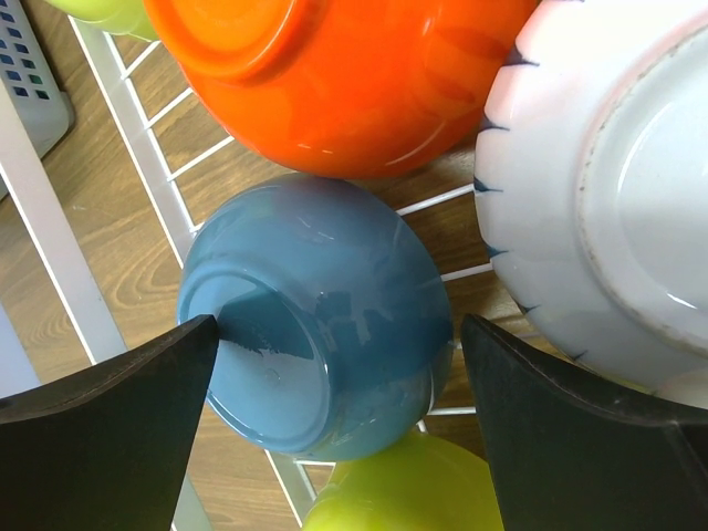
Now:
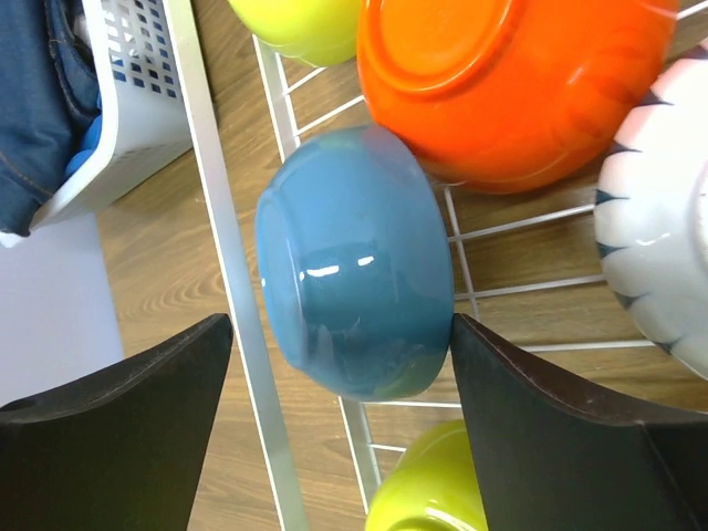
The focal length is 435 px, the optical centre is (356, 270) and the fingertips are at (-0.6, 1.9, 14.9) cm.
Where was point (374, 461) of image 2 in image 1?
[304, 477]
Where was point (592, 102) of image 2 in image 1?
[454, 62]
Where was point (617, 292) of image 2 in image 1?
[515, 300]
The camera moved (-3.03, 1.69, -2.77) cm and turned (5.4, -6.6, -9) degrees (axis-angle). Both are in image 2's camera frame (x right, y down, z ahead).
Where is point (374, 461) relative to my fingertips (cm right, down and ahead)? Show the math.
Same point in image 1: (304, 477)
Lens distortion: small
With the camera's turn undone = (304, 477) rotated by (-5.4, 6.6, 9) degrees = (317, 519)
Disparity in y = 519 - 461 = 58 px
Pixels from centre = 519 - 270 = 249 px
Depth = (focal length * move down - pixels from centre * move ahead) / disparity = (435 * 1.69 - 249 * (-2.77)) / 58 = (735.15 - (-689.73)) / 58 = 1424.88 / 58 = 24.6 cm
Right of the camera = (x - centre x) * depth / focal length = (374 - 356) * 24.6 / 435 = 1.0 cm
Down from the camera = (y - centre y) * depth / focal length = (461 - 270) * 24.6 / 435 = 10.8 cm
Offset = (right, down, depth) - fingertips = (1.0, 10.8, 24.6) - (-0.6, 1.9, 14.9) = (1.6, 8.9, 9.7) cm
Would closing now pinch that exact spot? no
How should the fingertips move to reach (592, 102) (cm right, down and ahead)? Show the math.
Same point in image 1: (454, 62)
Lens distortion: small
With the camera's turn undone = (454, 62) rotated by (-5.4, 6.6, 9) degrees = (532, 125)
Disparity in x = 532 - 592 = -60 px
Pixels from centre = 532 - 356 = 176 px
Depth = (focal length * move right - pixels from centre * move ahead) / disparity = (435 * (-3.03) - 176 * (-2.77)) / (-60) = (-1318.05 - (-487.52)) / (-60) = -830.53 / (-60) = 13.8 cm
Right of the camera = (x - centre x) * depth / focal length = (592 - 356) * 13.8 / 435 = 7.5 cm
Down from the camera = (y - centre y) * depth / focal length = (102 - 270) * 13.8 / 435 = -5.3 cm
Offset = (right, down, depth) - fingertips = (7.5, -5.3, 13.8) - (-0.6, 1.9, 14.9) = (8.1, -7.2, -1.1) cm
Would closing now pinch that exact spot? no
